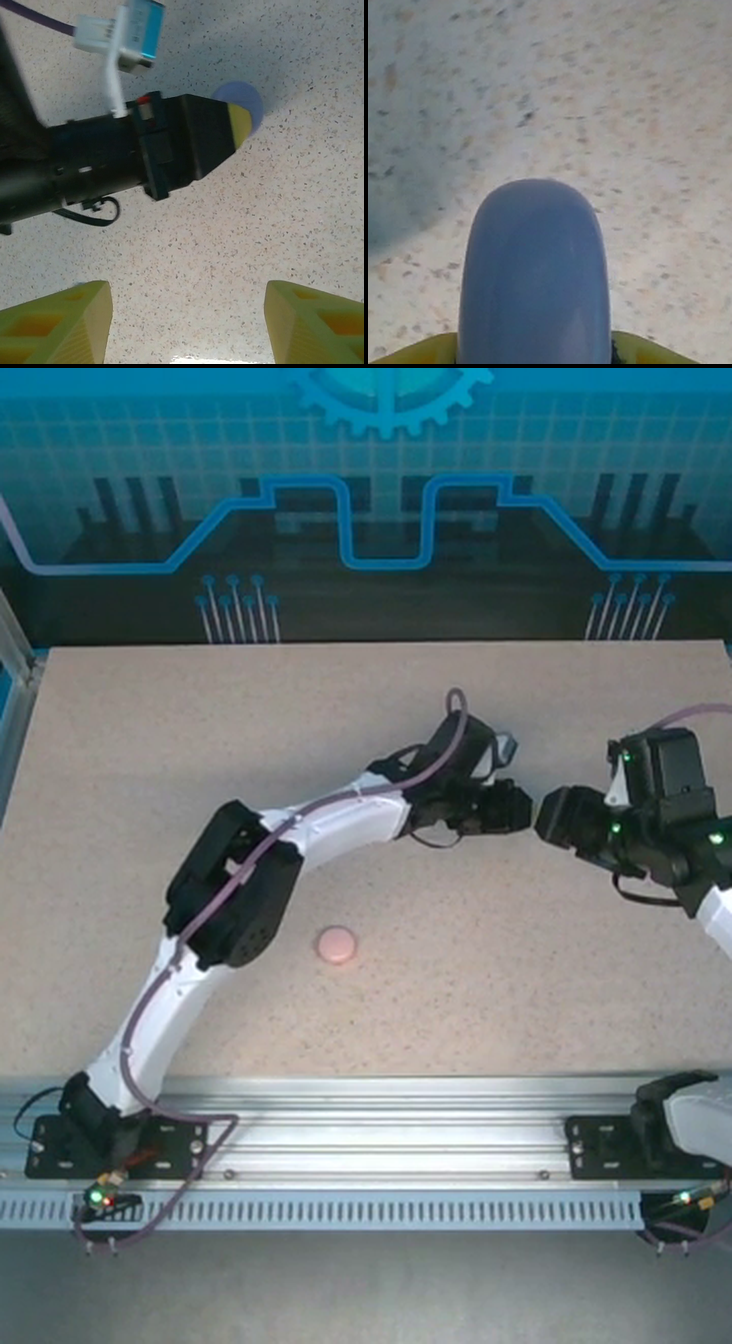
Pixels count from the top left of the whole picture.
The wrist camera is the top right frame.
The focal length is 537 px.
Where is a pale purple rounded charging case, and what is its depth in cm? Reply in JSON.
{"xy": [533, 293], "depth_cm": 6.4}
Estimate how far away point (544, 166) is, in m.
0.160
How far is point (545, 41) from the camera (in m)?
0.164
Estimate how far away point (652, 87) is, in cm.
19.7
